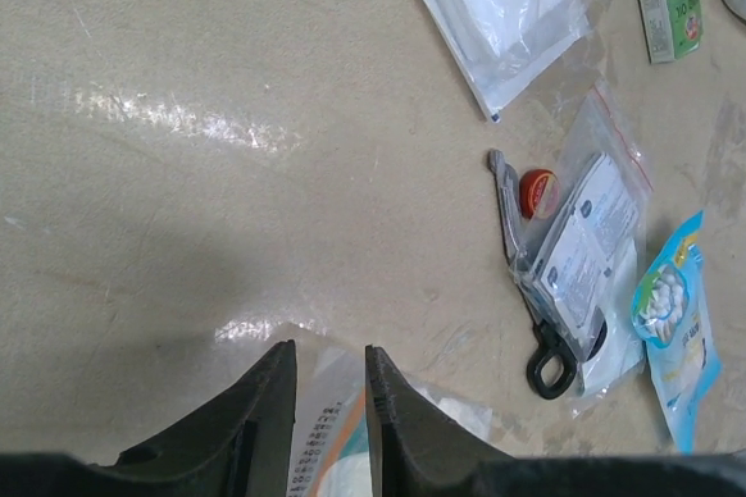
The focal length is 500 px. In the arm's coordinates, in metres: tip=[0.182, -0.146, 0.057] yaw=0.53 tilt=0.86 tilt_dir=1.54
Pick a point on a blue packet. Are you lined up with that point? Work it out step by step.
Blue packet: pixel (669, 310)
Where the gripper would land if lowered straight down: (268, 321)
Gap right in the image ≈ 0.268 m
Gap up in the image ≈ -0.024 m (measured in the arm's xy plane; from this camera angle, the point appears above the landing spot)
Image right, in the arm's axes = (cos(yaw), sin(yaw)) = (cos(0.53), sin(0.53)) = (0.863, 0.506)
Image up, in the arm's axes = (-sin(yaw), cos(yaw)) = (-0.506, 0.863)
Move = gap right × image right + gap up × image up = 0.268 × (0.863, 0.506) + (-0.024) × (-0.506, 0.863) = (0.243, 0.115) m
New position = tip + move = (0.182, -0.146) + (0.243, 0.115) = (0.425, -0.031) m
Length of the move = √(0.243² + 0.115²) = 0.269 m
Lined up (within 0.02 m)? 0.269 ≥ 0.02, so no
